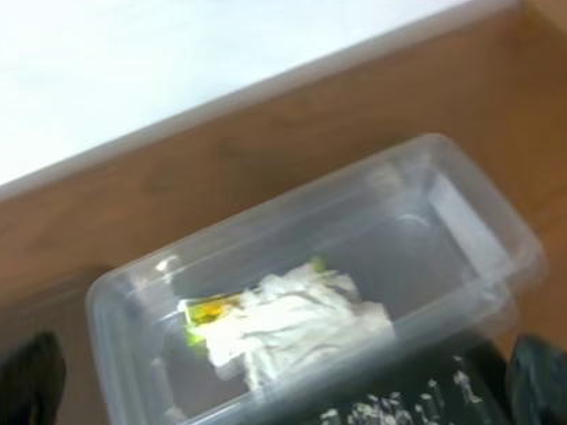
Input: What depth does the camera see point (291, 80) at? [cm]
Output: 58.4 cm
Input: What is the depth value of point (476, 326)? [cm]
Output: 39.8 cm
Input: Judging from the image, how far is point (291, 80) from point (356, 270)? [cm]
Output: 27.9 cm
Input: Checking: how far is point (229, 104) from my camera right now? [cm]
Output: 57.3 cm
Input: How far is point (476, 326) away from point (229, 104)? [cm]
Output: 38.0 cm
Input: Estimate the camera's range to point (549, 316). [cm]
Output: 39.9 cm
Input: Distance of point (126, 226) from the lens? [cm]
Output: 49.6 cm
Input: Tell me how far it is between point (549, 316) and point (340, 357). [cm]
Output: 20.0 cm
